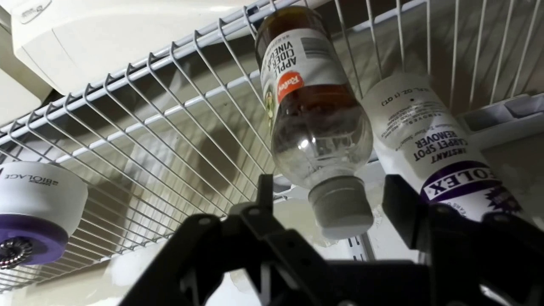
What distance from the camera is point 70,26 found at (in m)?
0.467

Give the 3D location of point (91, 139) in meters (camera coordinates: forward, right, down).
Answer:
(0.343, -0.201, -0.017)

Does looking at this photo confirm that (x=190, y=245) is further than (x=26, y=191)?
No

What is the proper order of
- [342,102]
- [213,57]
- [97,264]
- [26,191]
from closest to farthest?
[342,102], [213,57], [26,191], [97,264]

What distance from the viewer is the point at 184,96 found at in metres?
0.318

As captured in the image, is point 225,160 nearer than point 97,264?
Yes

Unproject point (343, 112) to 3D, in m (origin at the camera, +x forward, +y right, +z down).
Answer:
(0.173, 0.038, -0.024)

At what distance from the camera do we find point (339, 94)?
0.595ft

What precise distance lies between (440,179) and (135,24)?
1.469 feet

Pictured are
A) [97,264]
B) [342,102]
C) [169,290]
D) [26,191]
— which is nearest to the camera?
[169,290]

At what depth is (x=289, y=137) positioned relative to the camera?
175 mm

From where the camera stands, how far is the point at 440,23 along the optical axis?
0.952 feet

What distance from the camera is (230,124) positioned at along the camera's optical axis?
1.166ft

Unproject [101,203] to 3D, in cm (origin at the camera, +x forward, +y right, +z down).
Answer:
(43.5, -24.0, 6.7)

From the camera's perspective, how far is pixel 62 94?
0.551 m

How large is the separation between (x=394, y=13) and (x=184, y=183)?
32.8 cm

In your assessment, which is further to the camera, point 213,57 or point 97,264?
point 97,264

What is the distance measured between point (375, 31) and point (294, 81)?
0.471ft

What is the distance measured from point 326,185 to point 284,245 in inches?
2.84

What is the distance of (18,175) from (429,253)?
39.3 centimetres

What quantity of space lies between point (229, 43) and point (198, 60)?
33 millimetres

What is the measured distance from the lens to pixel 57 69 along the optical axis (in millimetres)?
517

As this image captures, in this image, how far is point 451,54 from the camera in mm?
319
